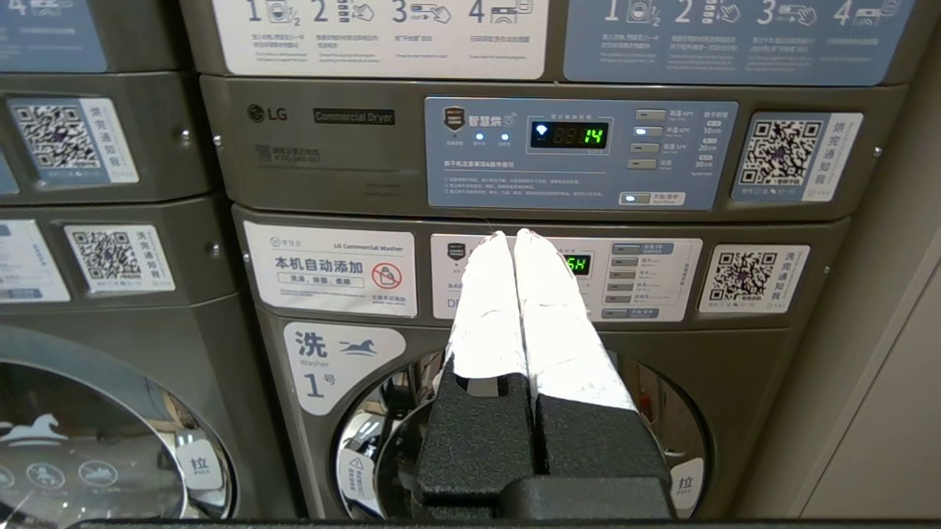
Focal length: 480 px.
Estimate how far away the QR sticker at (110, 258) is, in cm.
52.4
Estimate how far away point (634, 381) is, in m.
0.585
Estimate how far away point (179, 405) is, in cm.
64.0
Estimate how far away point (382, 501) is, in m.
0.676
